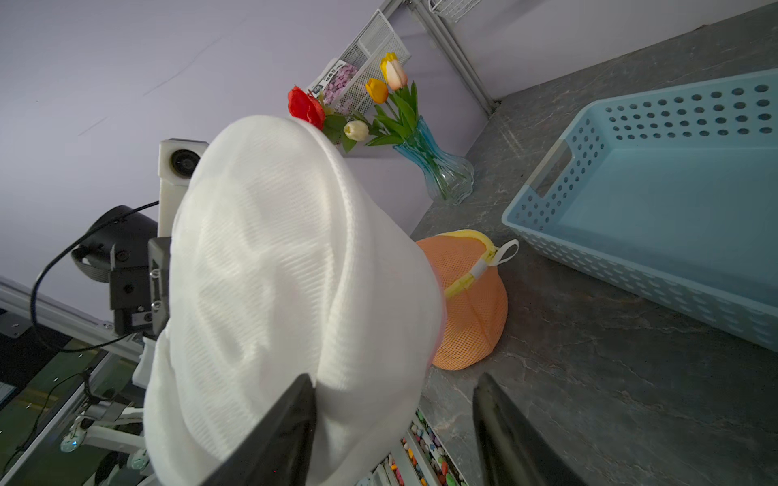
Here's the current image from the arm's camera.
**Question:** Tell me the gap between the fingertips and the laundry bag seen at (260, 273). I need it in cm.
**Answer:** Something like 6.3 centimetres.

